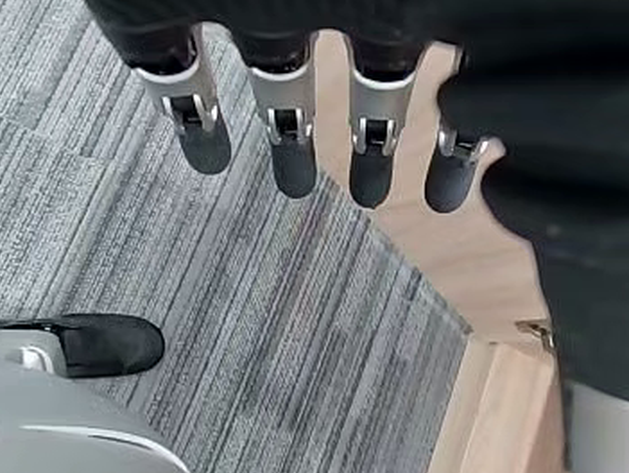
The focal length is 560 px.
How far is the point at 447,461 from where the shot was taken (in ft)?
2.18

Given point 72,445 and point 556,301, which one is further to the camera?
point 72,445

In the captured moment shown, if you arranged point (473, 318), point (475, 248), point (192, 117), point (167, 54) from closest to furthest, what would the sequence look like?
point (167, 54), point (192, 117), point (475, 248), point (473, 318)

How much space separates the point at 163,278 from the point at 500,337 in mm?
412

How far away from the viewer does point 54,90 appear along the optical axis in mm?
605

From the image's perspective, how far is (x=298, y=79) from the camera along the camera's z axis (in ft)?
0.50

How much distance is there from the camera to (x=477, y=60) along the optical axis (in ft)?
0.21

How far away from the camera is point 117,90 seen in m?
0.63

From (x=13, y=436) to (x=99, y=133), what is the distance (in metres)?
0.49

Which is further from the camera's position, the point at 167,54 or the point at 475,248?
the point at 475,248

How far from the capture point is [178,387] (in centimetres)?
59.3

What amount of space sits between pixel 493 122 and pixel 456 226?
0.53 m

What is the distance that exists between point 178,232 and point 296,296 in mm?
152

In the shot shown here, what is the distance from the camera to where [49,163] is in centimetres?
58.9

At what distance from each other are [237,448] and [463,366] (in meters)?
0.32

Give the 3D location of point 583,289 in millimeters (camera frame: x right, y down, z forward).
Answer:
(31, 6, 64)

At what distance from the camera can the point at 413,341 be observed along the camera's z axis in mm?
714

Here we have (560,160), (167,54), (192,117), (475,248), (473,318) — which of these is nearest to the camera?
(560,160)

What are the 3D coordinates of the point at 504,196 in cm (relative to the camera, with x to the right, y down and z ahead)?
(2.3, -0.5, 6.9)

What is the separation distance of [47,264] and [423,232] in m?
0.39

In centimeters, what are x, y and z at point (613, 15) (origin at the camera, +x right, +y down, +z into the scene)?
(2.6, -1.9, 5.2)

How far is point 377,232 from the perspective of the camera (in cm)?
71.7
